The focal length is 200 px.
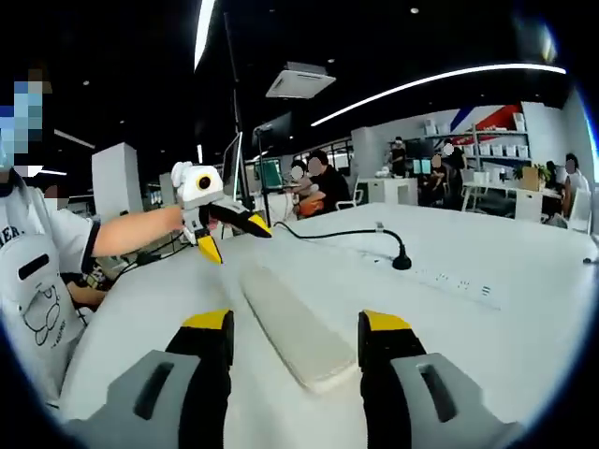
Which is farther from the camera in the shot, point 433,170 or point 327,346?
point 433,170

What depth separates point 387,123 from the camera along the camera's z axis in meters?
4.58

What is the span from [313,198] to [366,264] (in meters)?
1.94

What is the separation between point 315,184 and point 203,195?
2.39 m

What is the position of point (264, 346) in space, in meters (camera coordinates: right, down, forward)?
(-0.037, 0.138, 0.191)

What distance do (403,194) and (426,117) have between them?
2.50 meters

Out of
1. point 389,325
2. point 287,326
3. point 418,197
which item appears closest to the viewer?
point 389,325

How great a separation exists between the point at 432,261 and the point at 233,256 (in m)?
0.46

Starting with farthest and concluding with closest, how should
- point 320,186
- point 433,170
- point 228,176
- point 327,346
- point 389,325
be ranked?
point 433,170 → point 320,186 → point 228,176 → point 327,346 → point 389,325

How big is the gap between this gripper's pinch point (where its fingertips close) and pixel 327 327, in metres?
0.11

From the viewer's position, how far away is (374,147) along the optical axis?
5.01 metres

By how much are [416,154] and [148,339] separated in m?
4.42

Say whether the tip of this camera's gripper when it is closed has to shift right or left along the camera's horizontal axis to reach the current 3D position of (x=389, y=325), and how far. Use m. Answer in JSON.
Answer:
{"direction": "right", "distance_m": 0.035}

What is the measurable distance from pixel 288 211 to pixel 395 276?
1.96 m

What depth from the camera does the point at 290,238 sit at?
0.59 m

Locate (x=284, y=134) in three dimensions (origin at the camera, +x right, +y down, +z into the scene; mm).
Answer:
(-127, -895, 1824)

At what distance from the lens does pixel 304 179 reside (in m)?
2.63

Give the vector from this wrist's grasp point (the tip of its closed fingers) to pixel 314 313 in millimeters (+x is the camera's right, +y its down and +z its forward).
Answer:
(11, 63, 114)

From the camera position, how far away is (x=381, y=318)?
0.09 meters

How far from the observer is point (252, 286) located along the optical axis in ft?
1.09

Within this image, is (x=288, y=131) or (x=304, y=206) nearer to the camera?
(x=288, y=131)

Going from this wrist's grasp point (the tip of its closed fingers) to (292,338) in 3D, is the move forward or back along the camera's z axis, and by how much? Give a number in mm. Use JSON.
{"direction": "forward", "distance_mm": 74}

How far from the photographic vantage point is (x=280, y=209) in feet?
6.90

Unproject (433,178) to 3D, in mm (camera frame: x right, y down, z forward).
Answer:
(2712, -911, 3162)

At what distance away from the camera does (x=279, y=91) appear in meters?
2.85

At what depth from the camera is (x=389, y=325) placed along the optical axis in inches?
3.21
